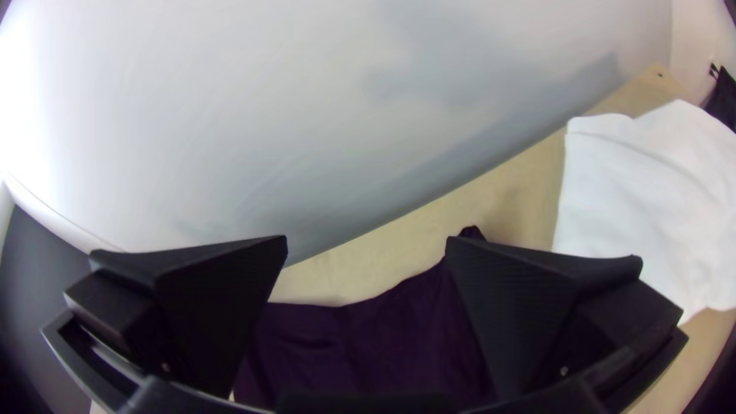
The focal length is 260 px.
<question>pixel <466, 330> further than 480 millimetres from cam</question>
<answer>no</answer>
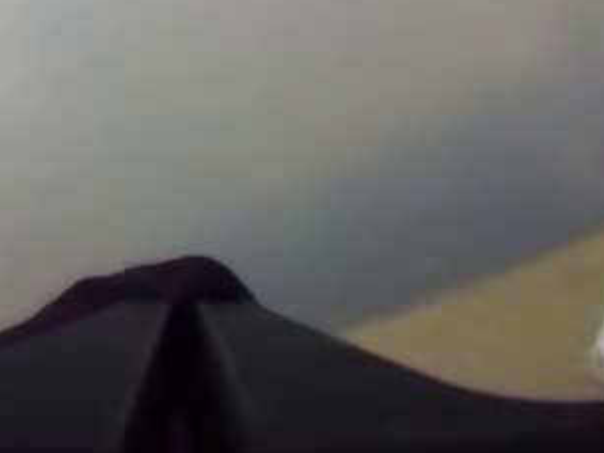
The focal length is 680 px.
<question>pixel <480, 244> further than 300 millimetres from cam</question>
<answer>yes</answer>
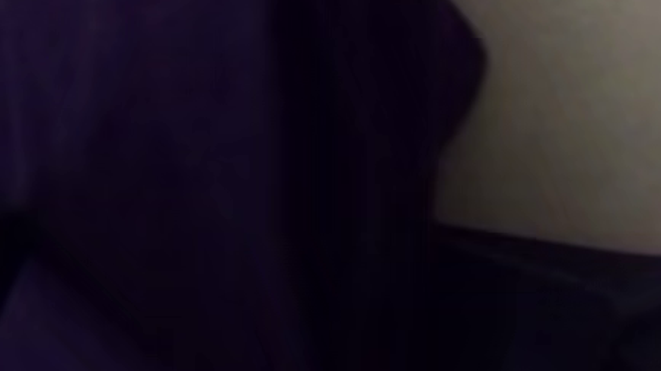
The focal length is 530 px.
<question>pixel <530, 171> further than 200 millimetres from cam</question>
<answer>no</answer>
